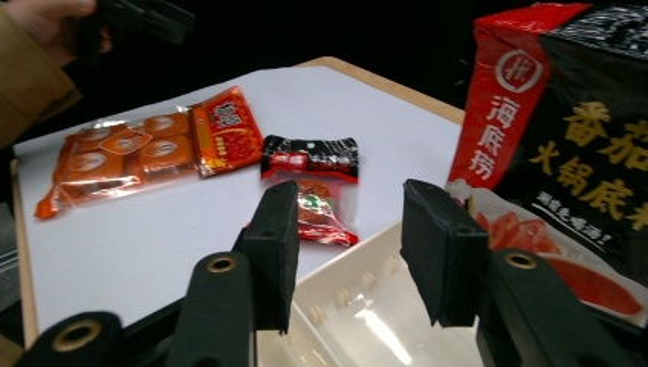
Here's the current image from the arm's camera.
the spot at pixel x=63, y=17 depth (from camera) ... 37.4 cm
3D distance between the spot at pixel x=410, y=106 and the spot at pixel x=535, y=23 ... 34.4 cm
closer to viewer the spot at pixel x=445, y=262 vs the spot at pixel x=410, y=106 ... the spot at pixel x=445, y=262
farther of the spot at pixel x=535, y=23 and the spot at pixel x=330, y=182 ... the spot at pixel x=330, y=182
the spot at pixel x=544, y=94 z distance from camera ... 18.7 cm
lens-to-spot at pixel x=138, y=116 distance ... 50.9 cm
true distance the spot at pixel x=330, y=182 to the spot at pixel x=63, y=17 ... 35.6 cm
